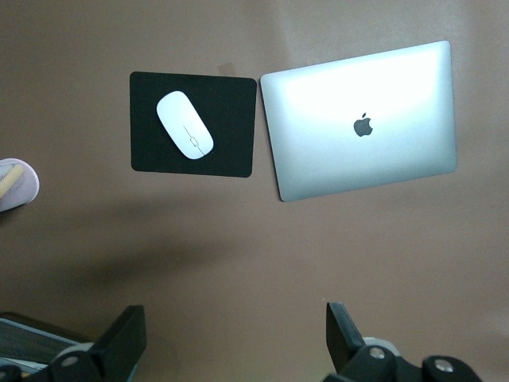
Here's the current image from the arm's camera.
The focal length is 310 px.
The distance from the fingertips to the silver-grey laptop seen at [367, 121] is 17 in.
